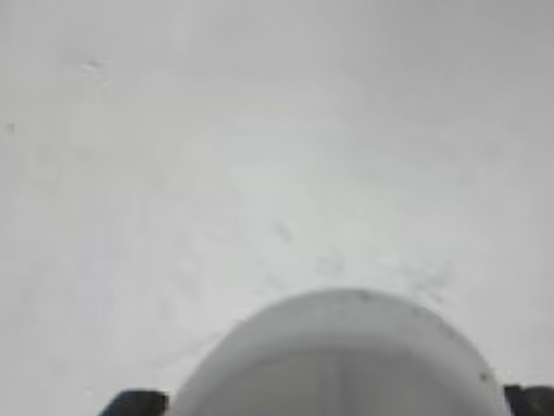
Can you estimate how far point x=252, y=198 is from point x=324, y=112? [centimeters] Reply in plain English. The real-world distance between point x=324, y=112 and point x=252, y=198 is approximately 2.7cm.
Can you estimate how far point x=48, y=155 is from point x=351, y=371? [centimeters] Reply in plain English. The real-world distance between point x=351, y=371 and point x=48, y=155 is approximately 16.2cm.
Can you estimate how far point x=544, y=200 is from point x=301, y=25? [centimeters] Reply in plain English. The real-world distance between point x=301, y=25 and point x=544, y=200 is approximately 6.7cm.
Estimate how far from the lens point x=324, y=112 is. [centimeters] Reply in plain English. From the lens, point x=324, y=112 is about 23.0cm away.
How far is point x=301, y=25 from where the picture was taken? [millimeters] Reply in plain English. The camera is separated from point x=301, y=25 by 227mm.
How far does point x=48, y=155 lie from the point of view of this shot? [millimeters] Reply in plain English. From the viewpoint of this photo, point x=48, y=155 is 248mm away.
